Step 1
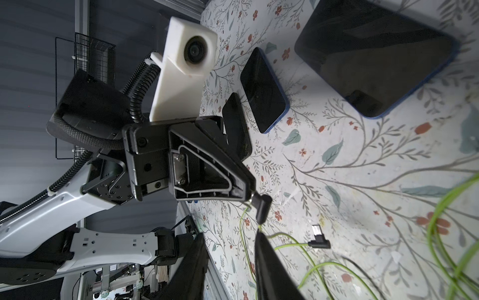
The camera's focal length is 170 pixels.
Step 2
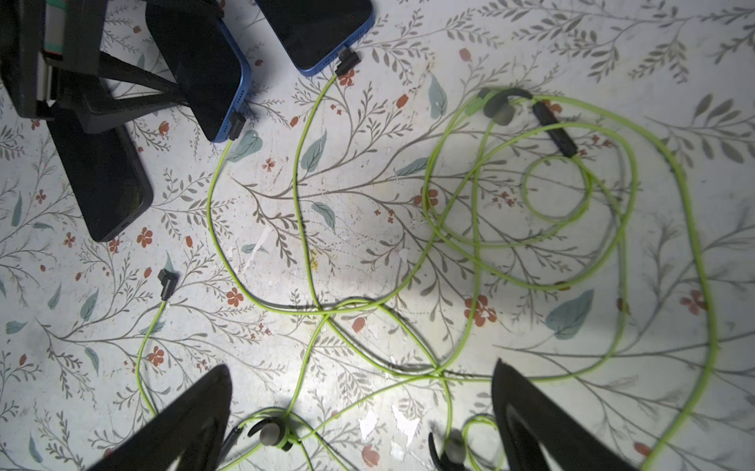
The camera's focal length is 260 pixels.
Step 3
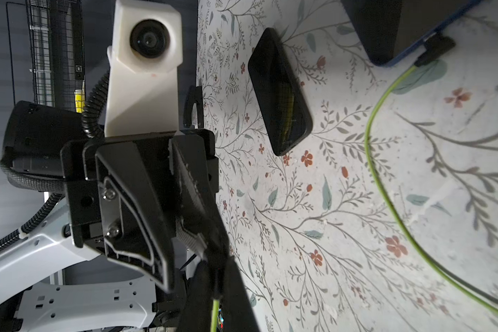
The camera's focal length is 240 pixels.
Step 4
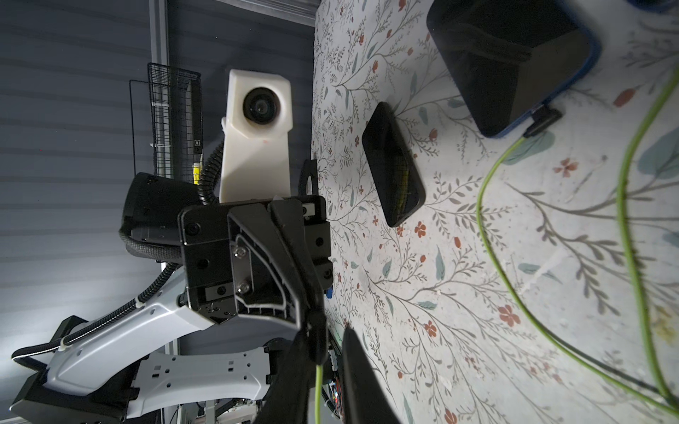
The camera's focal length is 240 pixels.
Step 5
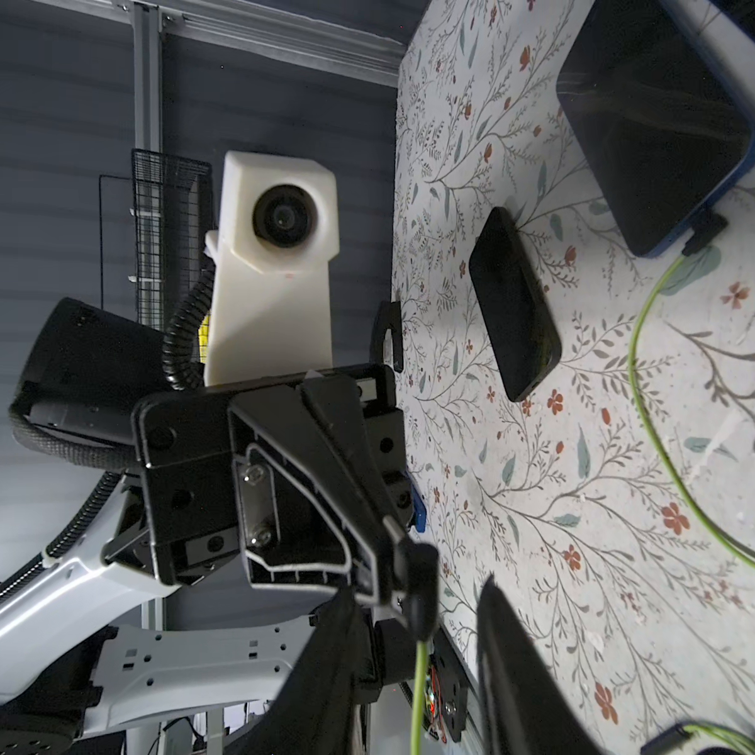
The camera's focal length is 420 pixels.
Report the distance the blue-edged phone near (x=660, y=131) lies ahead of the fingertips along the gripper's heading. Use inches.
6.9

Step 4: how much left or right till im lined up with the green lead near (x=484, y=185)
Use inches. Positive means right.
+4.8

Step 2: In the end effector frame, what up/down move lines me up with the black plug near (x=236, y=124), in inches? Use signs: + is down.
-2.6

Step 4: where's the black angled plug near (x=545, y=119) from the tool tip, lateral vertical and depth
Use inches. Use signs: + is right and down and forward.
[+5.2, -2.7, +3.7]

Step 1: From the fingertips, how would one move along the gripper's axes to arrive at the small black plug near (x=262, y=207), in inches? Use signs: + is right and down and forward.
[+0.7, -0.5, +0.5]

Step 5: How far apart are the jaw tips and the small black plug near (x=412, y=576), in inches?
0.4

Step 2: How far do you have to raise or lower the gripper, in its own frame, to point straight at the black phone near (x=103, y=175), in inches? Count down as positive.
-0.9

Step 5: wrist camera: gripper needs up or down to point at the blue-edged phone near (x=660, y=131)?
up

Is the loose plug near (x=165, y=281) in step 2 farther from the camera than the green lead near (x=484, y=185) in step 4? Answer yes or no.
yes

